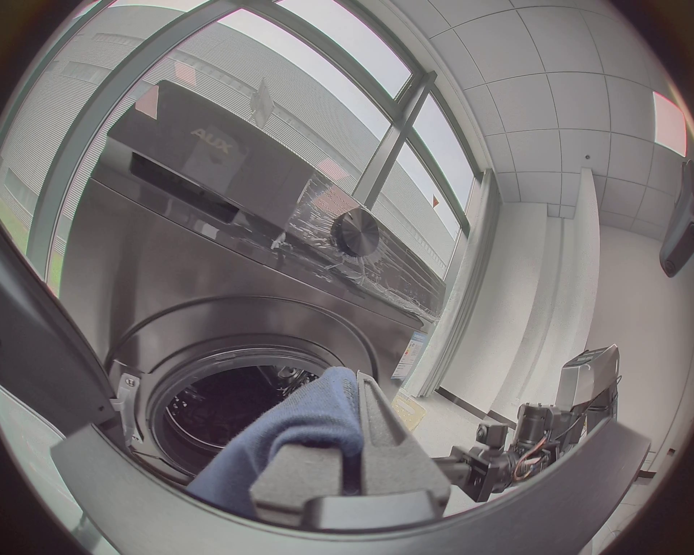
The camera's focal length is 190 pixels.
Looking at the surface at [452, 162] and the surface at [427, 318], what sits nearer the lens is the surface at [427, 318].
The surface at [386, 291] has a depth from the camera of 0.272 metres.
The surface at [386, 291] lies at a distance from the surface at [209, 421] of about 0.498 metres.
